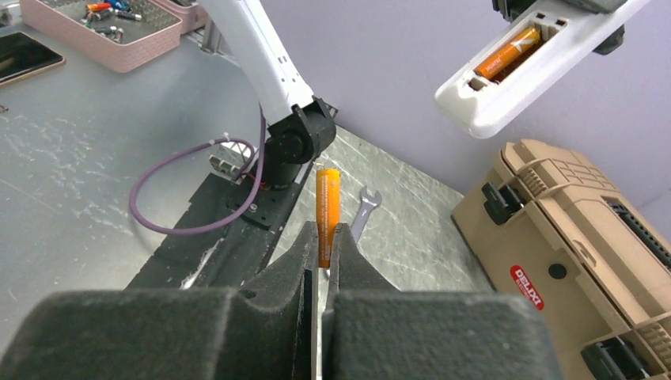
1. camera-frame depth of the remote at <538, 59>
19.2 cm
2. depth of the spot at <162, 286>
37.7 cm
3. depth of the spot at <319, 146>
46.8 cm
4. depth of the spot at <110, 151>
45.9 cm
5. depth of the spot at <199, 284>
39.8 cm
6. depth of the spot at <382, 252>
56.9 cm
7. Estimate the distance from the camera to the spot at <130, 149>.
47.5 cm
